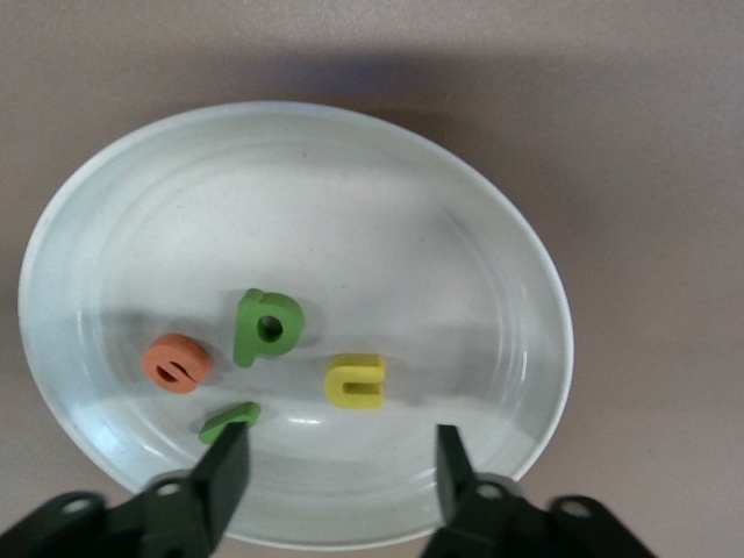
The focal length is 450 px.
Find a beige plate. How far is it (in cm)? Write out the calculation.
Position in the image: (546, 302)
Edges: (45, 208), (549, 439)
Span in pixels = sqrt((549 - 45)**2 + (439 - 208)**2) = 554 px
Real span ~ 19.1 cm
Depth = focal length * real span / span in pixels = 450 * 19.1 / 554 = 15.5 cm
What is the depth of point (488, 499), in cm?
10.9
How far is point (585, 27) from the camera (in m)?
0.13
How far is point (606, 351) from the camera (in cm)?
18.4
